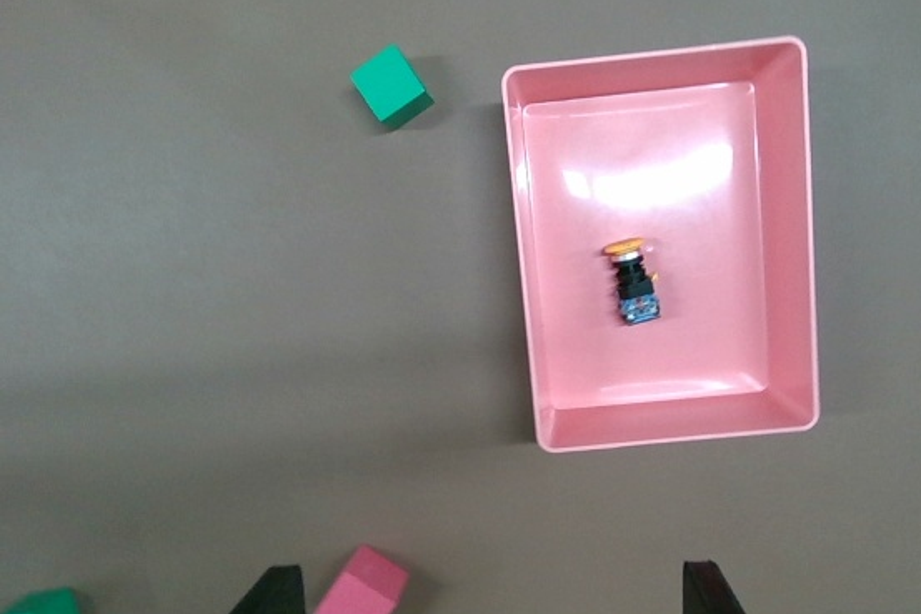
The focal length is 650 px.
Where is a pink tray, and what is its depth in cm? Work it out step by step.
Pixel: (786, 237)
Edges: (652, 54), (690, 440)
Span in pixels = √((690 − 652)² + (440 − 54)²) = 388 px
Real span ≈ 32.4 cm
Depth = focal length × real span / span in pixels = 650 × 32.4 / 388 = 54.3 cm
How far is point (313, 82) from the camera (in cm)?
60.8
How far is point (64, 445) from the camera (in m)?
0.68
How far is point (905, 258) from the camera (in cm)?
61.6
